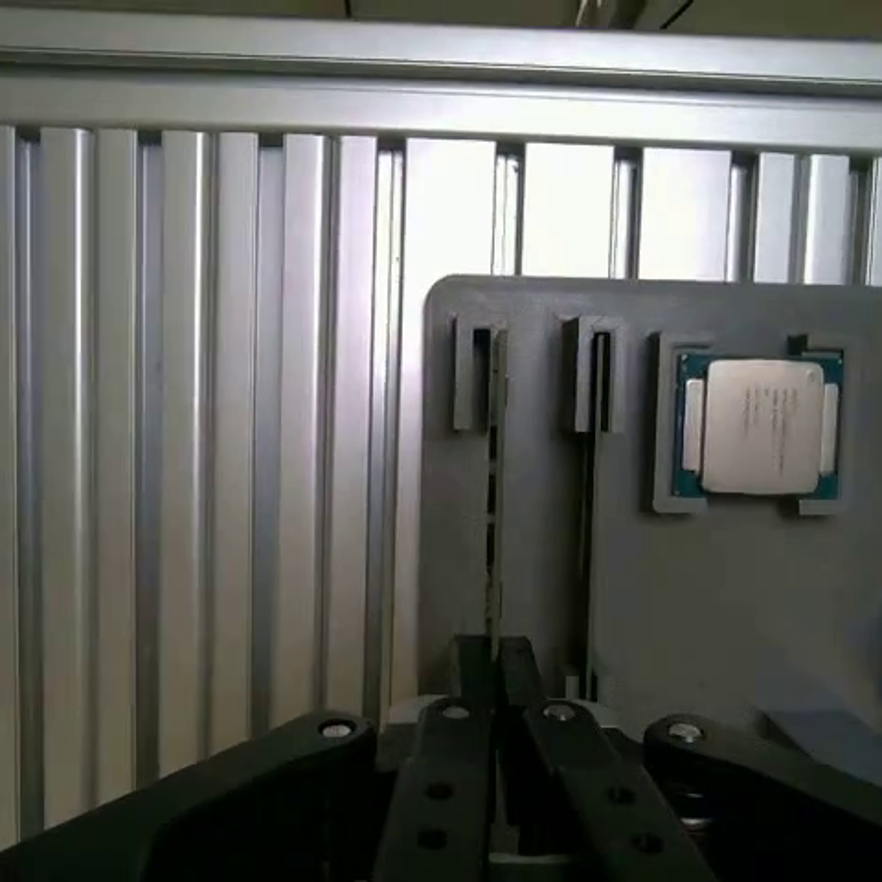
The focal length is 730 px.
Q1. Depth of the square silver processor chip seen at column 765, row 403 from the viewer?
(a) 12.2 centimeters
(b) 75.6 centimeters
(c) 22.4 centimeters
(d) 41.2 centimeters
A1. c

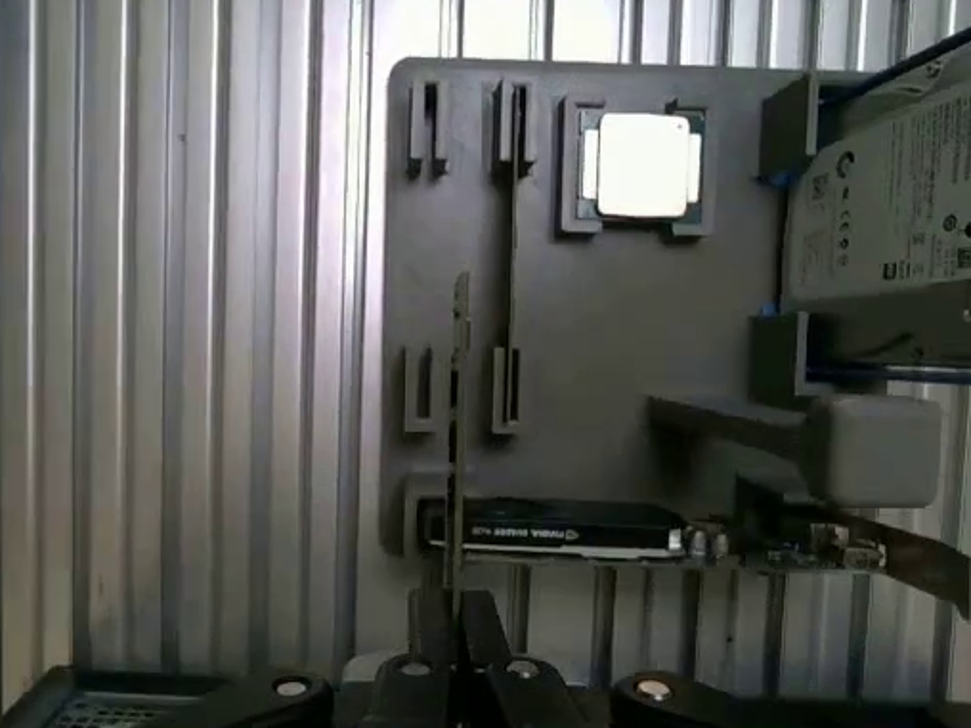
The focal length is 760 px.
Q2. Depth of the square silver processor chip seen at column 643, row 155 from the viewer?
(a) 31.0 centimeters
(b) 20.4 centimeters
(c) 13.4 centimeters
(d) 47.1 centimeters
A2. a

